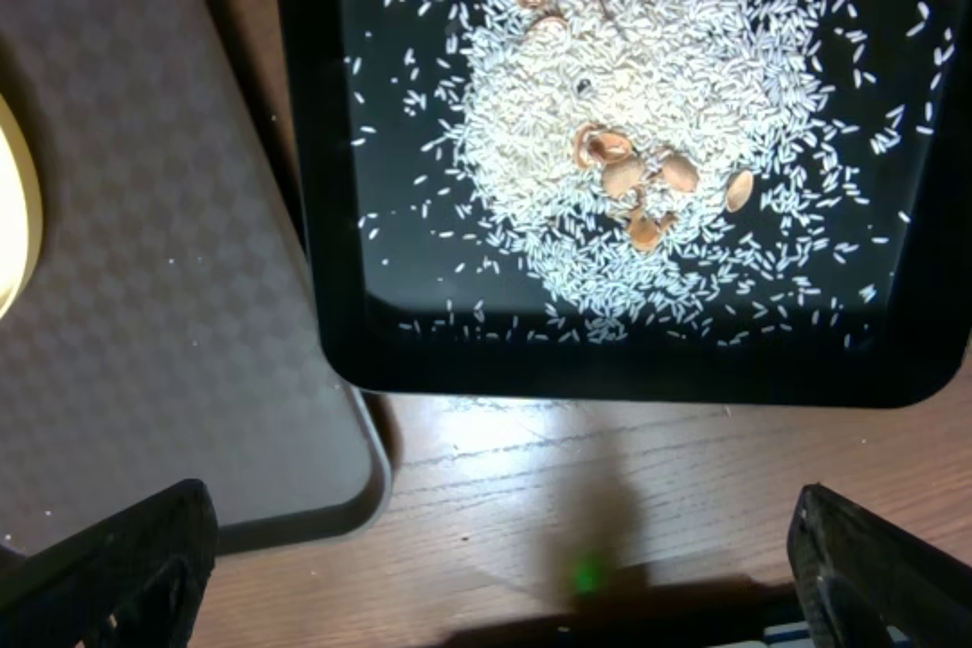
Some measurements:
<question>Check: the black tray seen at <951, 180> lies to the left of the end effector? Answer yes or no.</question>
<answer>no</answer>
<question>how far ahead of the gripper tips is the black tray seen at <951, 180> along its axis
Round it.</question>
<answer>17 centimetres</answer>
